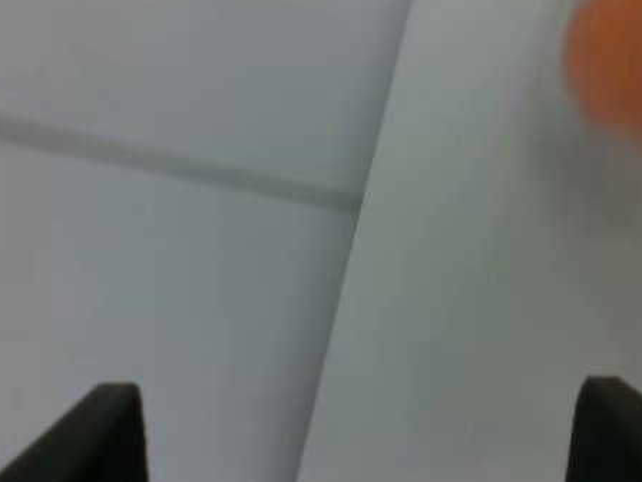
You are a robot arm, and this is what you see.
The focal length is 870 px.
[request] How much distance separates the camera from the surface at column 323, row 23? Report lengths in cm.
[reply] Depth: 46.5 centimetres.
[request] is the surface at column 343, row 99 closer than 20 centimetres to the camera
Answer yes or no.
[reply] no
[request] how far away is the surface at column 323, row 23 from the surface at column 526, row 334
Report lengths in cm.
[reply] Roughly 19.4 centimetres.
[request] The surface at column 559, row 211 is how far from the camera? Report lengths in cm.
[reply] Somewhere near 41.8 centimetres.
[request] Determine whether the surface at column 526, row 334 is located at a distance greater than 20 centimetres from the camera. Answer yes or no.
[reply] yes
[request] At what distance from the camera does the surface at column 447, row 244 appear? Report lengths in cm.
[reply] Looks like 46.3 centimetres.
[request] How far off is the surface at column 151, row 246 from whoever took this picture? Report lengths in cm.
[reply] About 48.5 centimetres.
